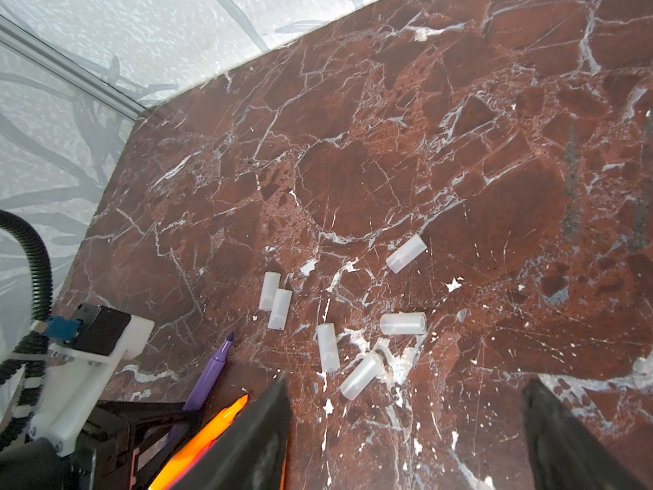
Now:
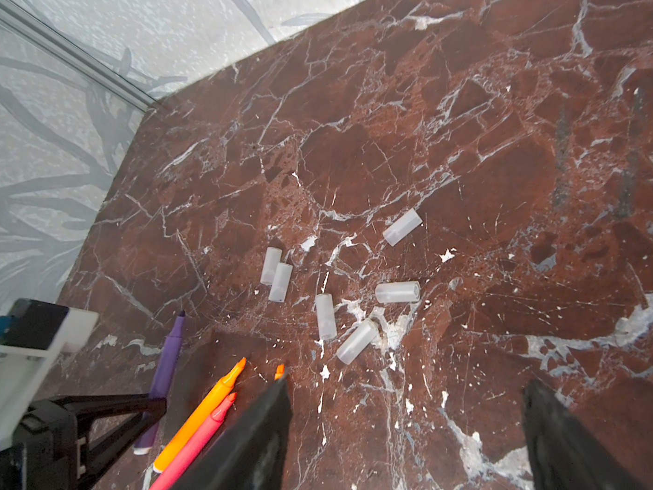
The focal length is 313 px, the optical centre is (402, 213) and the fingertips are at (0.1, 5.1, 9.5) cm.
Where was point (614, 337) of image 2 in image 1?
[632, 378]
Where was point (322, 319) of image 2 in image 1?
[325, 351]
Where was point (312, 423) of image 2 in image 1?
[315, 461]
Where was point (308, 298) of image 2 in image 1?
[309, 326]
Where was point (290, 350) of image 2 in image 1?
[292, 382]
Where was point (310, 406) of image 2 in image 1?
[314, 443]
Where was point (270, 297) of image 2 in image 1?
[269, 324]
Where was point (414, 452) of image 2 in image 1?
out of view
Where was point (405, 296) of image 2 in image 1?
[411, 328]
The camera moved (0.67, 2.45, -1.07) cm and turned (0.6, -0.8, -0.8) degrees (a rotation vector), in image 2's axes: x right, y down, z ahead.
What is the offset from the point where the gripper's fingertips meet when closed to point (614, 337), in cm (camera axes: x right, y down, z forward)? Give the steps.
Match in image 1: (632, 378)
Lens distortion: small
Corrected for the turn = (632, 378) rotated by (-0.6, 0.8, 0.8) degrees = (638, 387)
Shift in y = 387 - 337 = 50 px
Pixels from centre = 387 - 213 = 174 px
Depth = (focal length * move down - pixels from centre * move ahead) / shift = (313 * 2.45 - 174 * (-1.07)) / 50 = (766.85 - (-186.18)) / 50 = 953.03 / 50 = 19.1 cm
Right of the camera ≈ 13.0 cm
Down from the camera ≈ 7.0 cm
From the fingertips = (right, down, depth) - fingertips = (13.0, 7.0, 19.1) - (0.1, 5.1, 9.5) = (12.9, 1.9, 9.6) cm
Between the fingers? no
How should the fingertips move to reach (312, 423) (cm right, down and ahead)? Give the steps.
Match in image 1: (315, 461)
Lens distortion: small
Corrected for the turn = (315, 461) rotated by (-0.6, 0.8, 0.8) degrees = (315, 464)
Shift in y = 464 - 423 = 41 px
Pixels from centre = 464 - 213 = 251 px
Depth = (focal length * move down - pixels from centre * move ahead) / shift = (313 * 2.45 - 251 * (-1.07)) / 41 = (766.85 - (-268.57)) / 41 = 1035.42 / 41 = 25.3 cm
Right of the camera ≈ -7.4 cm
Down from the camera ≈ 15.7 cm
From the fingertips = (right, down, depth) - fingertips = (-7.4, 15.7, 25.3) - (0.1, 5.1, 9.5) = (-7.5, 10.6, 15.8) cm
Between the fingers? no
